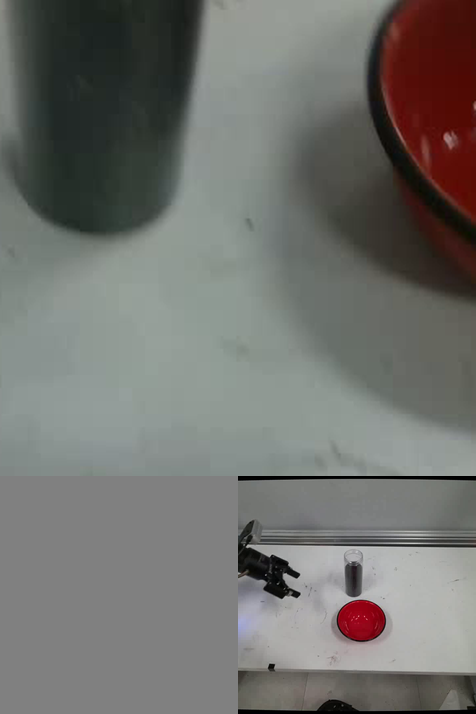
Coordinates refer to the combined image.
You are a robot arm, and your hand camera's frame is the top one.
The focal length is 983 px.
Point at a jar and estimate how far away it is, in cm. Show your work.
Pixel: (106, 82)
Endpoints: (15, 90), (191, 90)
Size in pixels = 191 - 15 = 176 px
True size ~ 5.8 cm
Distance = focal length * true size / size in pixels = 983 * 5.8 / 176 = 32.4 cm
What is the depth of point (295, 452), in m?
0.336
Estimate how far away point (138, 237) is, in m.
0.372
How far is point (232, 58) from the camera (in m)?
0.420
